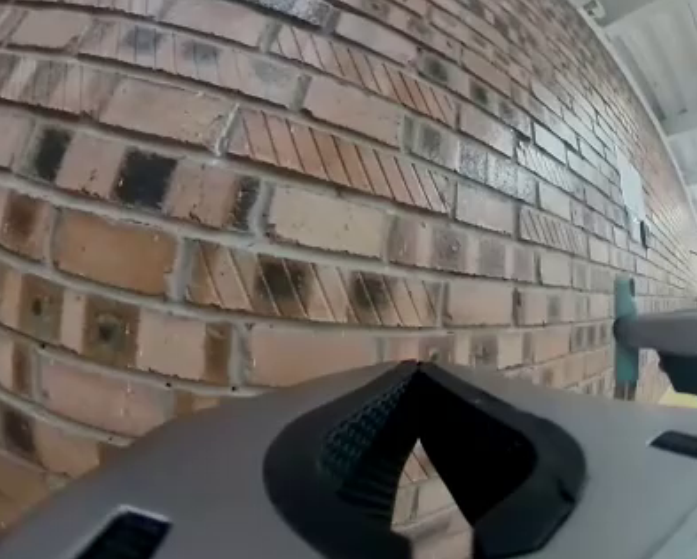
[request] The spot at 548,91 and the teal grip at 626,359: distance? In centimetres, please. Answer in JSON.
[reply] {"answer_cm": 54.8}
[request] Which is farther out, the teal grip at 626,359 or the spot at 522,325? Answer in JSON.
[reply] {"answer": "spot at 522,325"}
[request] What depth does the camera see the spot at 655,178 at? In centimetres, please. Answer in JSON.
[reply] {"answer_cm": 69.3}
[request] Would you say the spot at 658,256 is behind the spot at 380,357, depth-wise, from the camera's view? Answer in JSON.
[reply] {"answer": true}
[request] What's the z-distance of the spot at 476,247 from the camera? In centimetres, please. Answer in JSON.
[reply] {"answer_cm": 29.6}
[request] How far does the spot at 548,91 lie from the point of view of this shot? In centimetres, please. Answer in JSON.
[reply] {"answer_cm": 36.7}
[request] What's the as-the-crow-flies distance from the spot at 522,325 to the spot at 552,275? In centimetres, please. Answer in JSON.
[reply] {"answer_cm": 10.9}
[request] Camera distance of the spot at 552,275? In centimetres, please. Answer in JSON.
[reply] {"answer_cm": 34.8}
